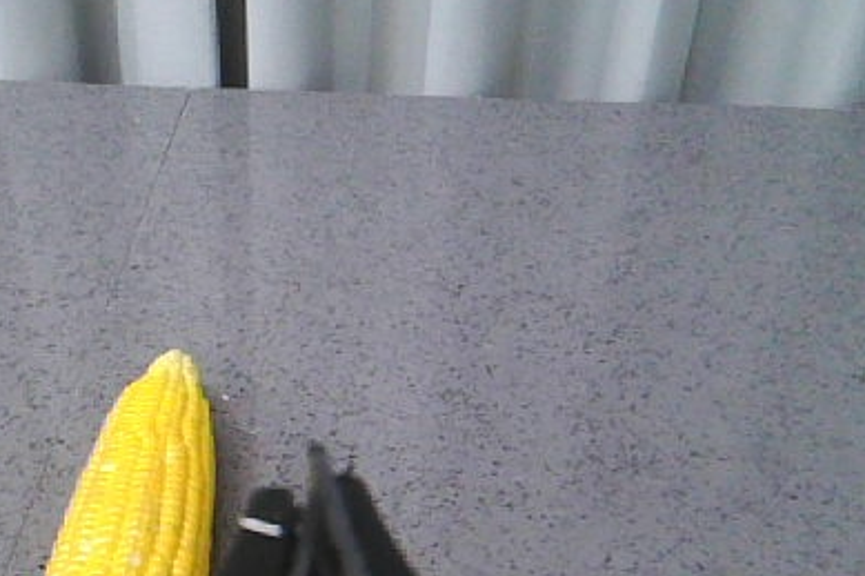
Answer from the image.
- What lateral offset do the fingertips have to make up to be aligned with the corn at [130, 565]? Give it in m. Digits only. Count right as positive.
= -0.053
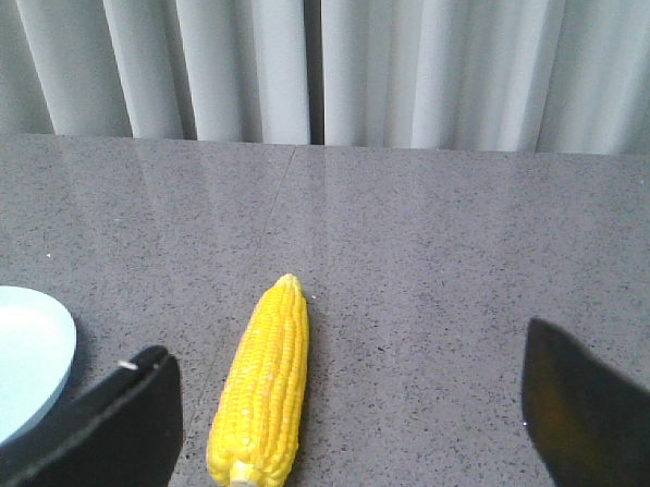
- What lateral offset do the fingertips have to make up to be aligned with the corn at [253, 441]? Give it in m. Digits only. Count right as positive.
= -0.054
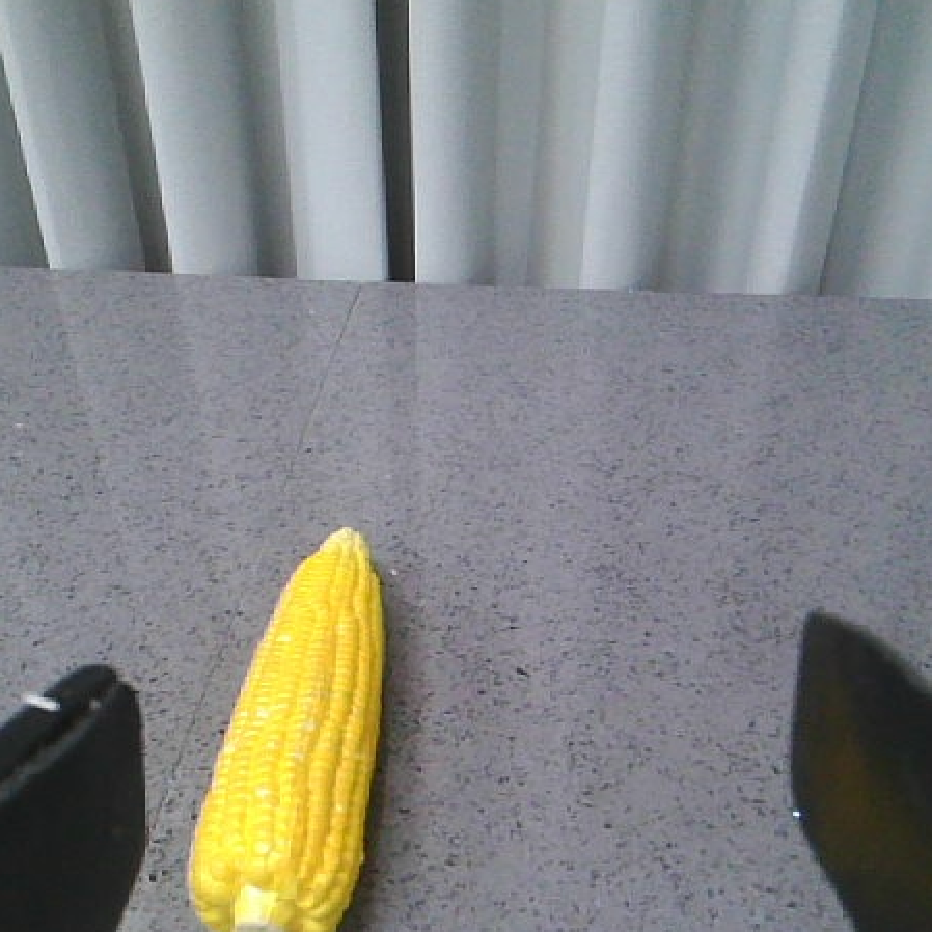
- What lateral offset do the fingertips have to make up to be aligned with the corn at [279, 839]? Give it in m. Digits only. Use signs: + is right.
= -0.054
